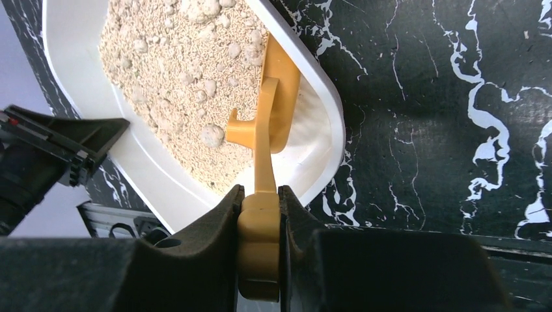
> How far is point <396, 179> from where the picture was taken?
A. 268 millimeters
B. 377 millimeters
A
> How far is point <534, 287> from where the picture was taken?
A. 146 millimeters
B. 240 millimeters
B
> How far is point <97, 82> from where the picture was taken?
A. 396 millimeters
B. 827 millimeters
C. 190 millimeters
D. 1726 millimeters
A
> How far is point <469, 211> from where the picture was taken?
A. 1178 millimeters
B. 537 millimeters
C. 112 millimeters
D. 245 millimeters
D
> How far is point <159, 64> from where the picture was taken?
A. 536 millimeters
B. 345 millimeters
B
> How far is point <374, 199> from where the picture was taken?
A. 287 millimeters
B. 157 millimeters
A
